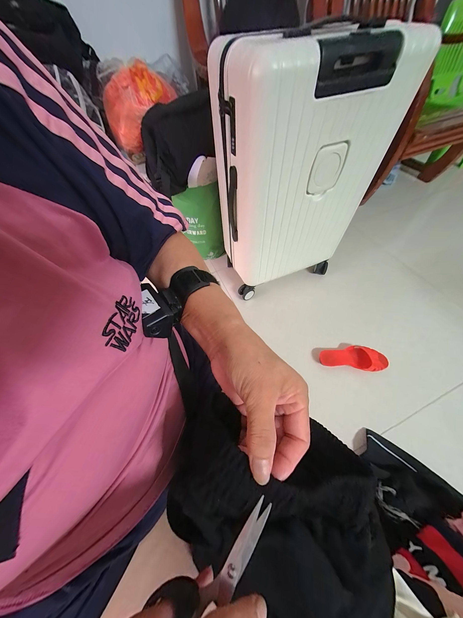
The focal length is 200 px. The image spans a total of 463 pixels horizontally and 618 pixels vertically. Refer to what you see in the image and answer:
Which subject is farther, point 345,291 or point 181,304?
point 345,291

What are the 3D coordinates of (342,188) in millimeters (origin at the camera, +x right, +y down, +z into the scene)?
(312, -339, 550)

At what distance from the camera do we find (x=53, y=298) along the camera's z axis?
0.408 feet

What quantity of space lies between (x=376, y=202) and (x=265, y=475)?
1668mm

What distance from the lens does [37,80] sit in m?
0.12

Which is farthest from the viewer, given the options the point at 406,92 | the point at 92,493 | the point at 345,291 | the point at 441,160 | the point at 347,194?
the point at 441,160

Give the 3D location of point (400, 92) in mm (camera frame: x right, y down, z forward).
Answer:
(365, -466, 421)

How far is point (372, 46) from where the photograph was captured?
34.2 centimetres

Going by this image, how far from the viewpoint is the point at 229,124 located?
0.43 meters

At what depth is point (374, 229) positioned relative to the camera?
1113 mm

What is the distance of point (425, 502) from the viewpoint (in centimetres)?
43.9

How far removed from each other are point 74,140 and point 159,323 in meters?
0.15

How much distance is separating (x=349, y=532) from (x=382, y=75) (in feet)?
2.32

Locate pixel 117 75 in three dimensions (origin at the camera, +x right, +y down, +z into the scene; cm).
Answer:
(-36.2, -74.1, 62.1)

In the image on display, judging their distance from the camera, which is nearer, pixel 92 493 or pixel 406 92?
pixel 92 493

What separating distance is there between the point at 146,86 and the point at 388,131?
72.9 centimetres

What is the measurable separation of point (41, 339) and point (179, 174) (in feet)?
2.18

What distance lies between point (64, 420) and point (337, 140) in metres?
0.66

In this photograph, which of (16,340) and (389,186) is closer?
(16,340)

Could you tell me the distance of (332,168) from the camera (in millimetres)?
482

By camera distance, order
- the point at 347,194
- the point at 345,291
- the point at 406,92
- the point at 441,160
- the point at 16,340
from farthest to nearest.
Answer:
1. the point at 441,160
2. the point at 345,291
3. the point at 347,194
4. the point at 406,92
5. the point at 16,340

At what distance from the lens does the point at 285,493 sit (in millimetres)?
135

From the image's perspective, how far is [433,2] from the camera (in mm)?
1223
